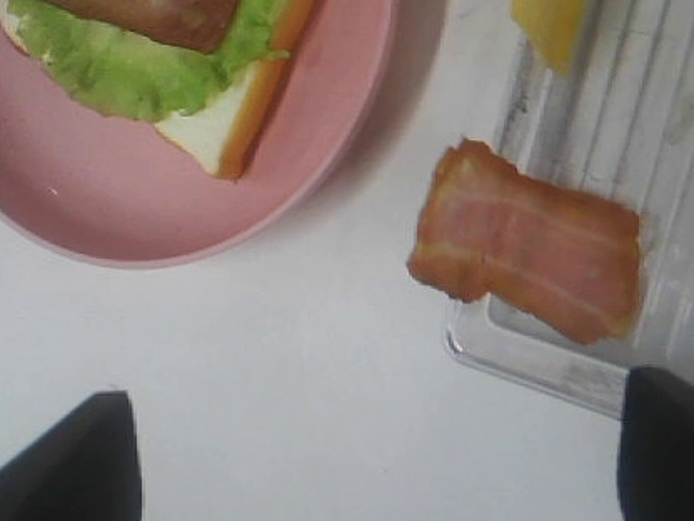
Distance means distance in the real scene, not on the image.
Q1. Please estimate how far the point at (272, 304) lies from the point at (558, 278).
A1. 0.115 metres

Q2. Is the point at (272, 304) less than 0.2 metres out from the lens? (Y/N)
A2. N

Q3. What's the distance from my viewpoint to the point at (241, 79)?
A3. 0.303 metres

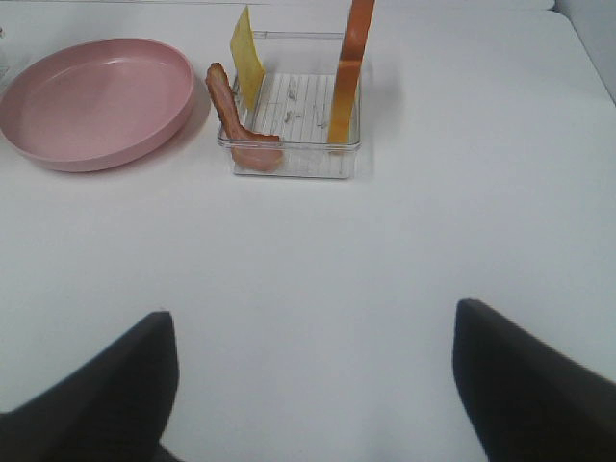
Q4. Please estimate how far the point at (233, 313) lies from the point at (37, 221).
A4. 0.211 metres

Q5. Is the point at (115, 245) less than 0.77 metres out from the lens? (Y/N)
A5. Y

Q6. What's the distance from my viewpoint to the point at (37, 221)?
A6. 0.445 metres

